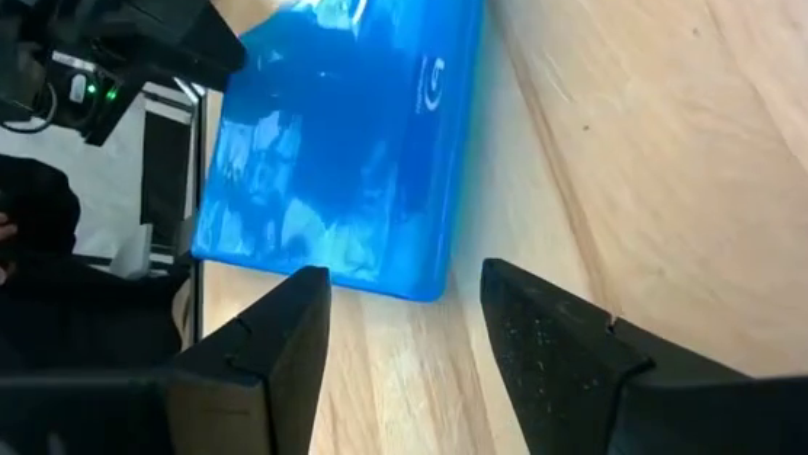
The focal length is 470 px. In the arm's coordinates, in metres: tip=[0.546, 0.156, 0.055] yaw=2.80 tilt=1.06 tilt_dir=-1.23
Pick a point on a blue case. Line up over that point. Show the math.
Blue case: pixel (346, 150)
Where the gripper would land: (530, 303)
Offset right in the image: about -0.054 m
Offset up in the image: about 0.063 m
Image right, in the arm's axes = (cos(yaw), sin(yaw)) = (cos(2.80), sin(2.80)) = (-0.942, 0.335)
Image up, in the arm's axes = (-sin(yaw), cos(yaw)) = (-0.335, -0.942)
Move = offset right * image right + offset up * image up = -0.054 * (-0.942, 0.335) + 0.063 * (-0.335, -0.942) = (0.030, -0.077) m
Target = tip + move = (0.546, 0.156) + (0.030, -0.077) = (0.576, 0.079) m
Distance to move = sqrt(0.030^2 + (-0.077)^2) = 0.083 m
Lined up to begin with (within 0.02 m)? 0.083 >= 0.02, so no
